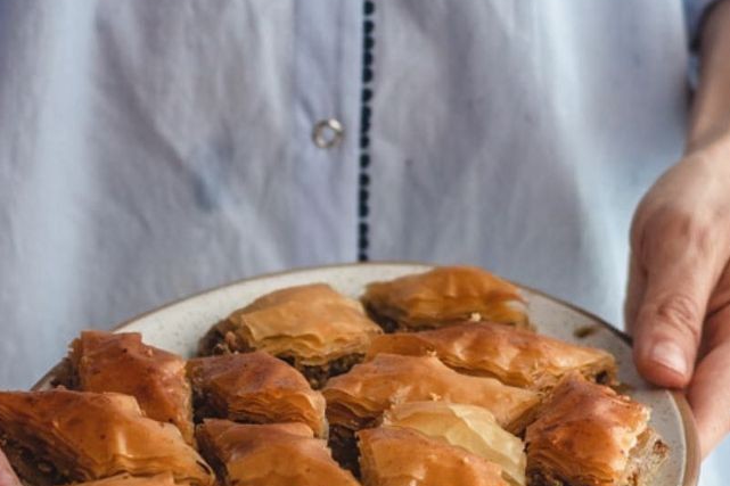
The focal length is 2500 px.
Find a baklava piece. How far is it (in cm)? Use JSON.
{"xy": [502, 352], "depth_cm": 100.0}
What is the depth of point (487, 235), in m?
1.17
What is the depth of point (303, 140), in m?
1.15
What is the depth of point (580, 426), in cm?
93.2
